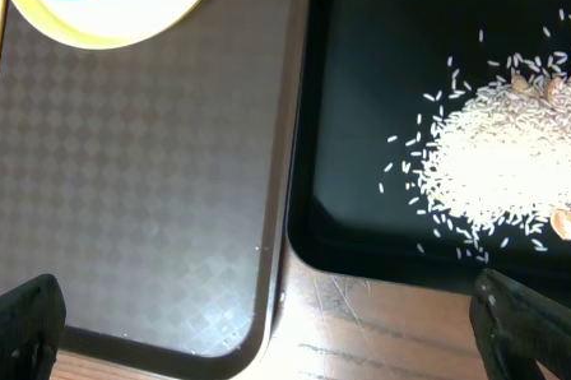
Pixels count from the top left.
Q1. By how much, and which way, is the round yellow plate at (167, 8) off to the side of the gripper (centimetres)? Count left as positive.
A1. 6.6

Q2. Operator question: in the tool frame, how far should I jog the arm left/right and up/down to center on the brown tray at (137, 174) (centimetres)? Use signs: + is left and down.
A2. 9.0, 6.4

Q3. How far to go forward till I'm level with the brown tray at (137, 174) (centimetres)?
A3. 19.6

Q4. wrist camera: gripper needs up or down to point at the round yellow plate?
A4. up

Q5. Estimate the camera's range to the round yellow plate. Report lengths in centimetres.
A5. 29.1

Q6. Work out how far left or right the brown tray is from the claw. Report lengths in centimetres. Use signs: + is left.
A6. 9.0

